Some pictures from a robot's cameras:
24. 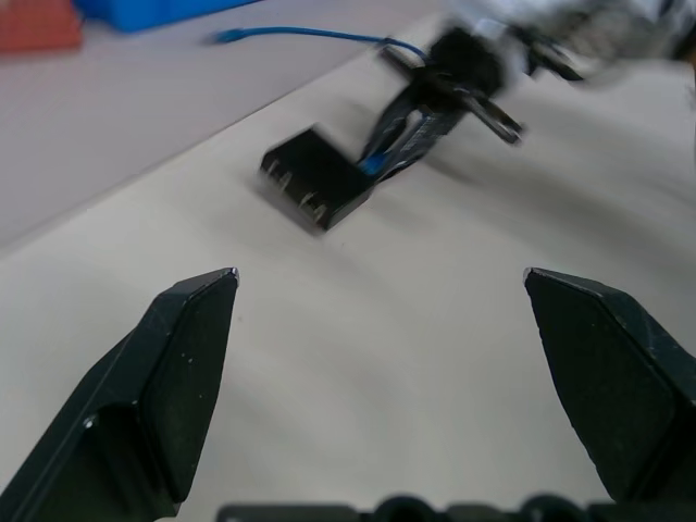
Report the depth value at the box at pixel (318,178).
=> It's 25.7cm away.
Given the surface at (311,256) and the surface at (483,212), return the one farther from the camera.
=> The surface at (483,212) is the farther one.
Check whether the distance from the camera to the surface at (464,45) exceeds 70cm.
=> No
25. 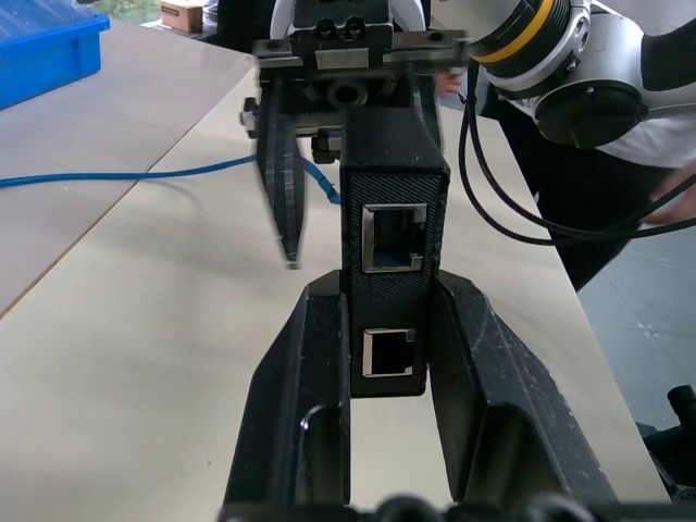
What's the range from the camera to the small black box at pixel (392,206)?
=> Roughly 7.9cm from the viewpoint.
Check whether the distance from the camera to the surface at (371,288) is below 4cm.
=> No
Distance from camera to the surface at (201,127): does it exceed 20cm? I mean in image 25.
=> Yes
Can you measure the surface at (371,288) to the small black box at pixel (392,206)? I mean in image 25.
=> Just about 1.7cm.
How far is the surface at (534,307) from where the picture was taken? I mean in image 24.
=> It's roughly 9.9cm from the lens.
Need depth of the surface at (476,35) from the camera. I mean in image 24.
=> I'd say 27.2cm.
